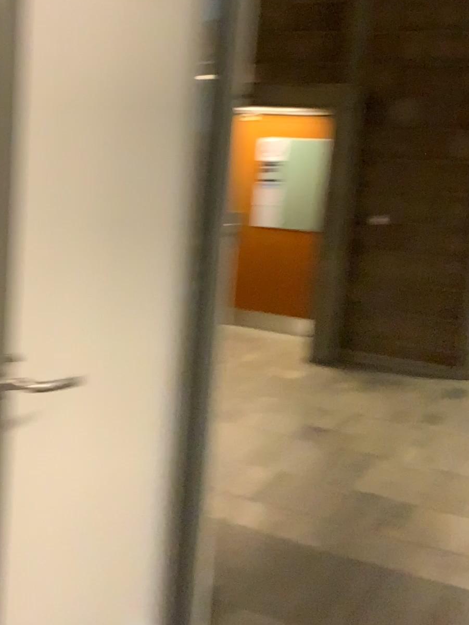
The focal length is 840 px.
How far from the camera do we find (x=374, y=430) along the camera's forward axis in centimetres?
507

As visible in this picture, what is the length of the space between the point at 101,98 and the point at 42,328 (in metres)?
0.55

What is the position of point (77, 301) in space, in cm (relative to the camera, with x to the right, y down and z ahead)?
(-37, -3, 197)

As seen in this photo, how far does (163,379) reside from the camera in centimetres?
224

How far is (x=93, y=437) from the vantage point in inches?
81.9

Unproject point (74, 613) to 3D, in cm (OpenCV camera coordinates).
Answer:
(-41, 76, 213)

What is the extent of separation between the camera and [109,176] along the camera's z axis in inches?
77.7

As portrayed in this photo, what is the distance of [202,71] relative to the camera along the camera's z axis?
2.12 m

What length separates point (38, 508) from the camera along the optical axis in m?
1.98

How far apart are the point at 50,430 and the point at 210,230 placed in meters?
0.63

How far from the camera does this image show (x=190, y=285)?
2197 millimetres

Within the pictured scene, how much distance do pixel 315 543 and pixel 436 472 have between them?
1.22 metres

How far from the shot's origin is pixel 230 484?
402 cm

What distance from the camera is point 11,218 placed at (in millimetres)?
1614

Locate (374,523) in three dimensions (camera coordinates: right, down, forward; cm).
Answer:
(61, 92, 373)

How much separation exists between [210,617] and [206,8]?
6.33 feet
